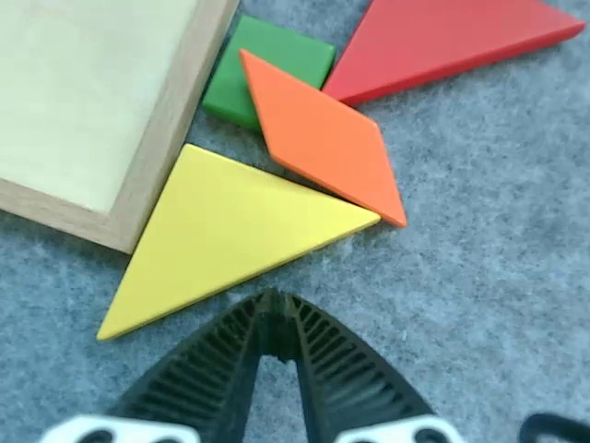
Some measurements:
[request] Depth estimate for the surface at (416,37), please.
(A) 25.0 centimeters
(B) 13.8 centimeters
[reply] B
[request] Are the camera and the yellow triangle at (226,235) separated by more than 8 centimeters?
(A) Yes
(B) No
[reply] A
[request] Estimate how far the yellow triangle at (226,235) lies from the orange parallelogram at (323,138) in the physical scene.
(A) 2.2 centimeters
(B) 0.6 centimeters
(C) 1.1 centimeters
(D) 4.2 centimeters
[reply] D
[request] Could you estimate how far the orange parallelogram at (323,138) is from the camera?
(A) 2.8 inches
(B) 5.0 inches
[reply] B
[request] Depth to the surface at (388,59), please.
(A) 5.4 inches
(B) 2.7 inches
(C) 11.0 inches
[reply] A
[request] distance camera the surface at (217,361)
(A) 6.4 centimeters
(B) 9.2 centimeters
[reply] B
